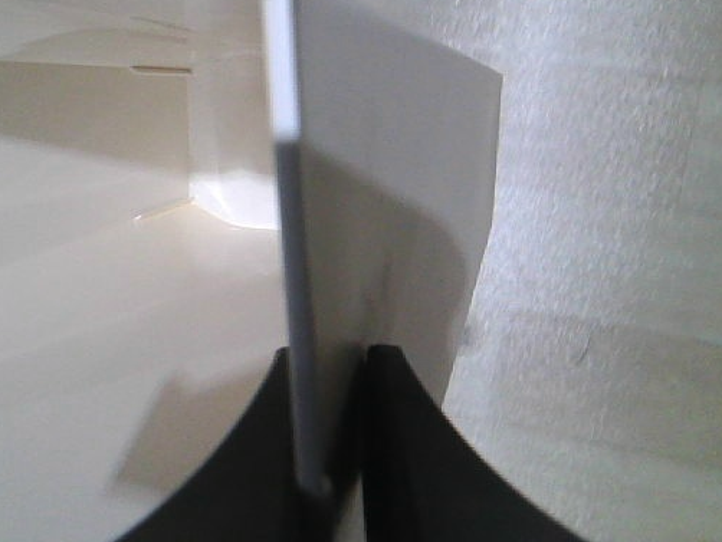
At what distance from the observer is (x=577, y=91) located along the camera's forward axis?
2.321 ft

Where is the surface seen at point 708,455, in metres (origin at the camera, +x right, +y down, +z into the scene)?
(0.356, 0.188, 0.768)

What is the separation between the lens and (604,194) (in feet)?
2.21

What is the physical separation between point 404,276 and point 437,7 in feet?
2.10

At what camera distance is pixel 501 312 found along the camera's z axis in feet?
2.53

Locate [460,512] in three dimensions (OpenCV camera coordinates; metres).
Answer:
(0.010, 0.024, 0.073)

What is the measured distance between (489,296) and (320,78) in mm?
700

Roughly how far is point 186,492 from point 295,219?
3.1cm

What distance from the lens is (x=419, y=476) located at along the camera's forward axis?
0.08 m

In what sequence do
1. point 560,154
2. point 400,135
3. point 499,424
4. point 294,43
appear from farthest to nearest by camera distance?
point 499,424, point 560,154, point 400,135, point 294,43

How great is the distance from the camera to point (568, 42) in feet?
2.26

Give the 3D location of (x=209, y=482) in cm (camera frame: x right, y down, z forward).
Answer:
(-1.6, 2.3, 7.8)

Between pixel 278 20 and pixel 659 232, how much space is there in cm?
67.6

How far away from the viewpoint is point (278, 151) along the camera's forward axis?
3.15 inches

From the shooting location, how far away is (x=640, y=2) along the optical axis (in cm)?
67.3

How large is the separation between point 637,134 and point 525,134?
0.11 metres

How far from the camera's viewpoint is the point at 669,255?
720 millimetres

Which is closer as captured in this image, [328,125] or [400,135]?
[328,125]

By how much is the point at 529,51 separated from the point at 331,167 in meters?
0.69

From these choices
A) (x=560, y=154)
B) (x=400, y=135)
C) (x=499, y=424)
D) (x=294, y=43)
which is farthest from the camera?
(x=499, y=424)

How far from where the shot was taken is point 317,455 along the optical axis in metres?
0.09

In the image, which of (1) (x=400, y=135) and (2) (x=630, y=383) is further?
(2) (x=630, y=383)

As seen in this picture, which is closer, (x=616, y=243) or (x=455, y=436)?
(x=455, y=436)
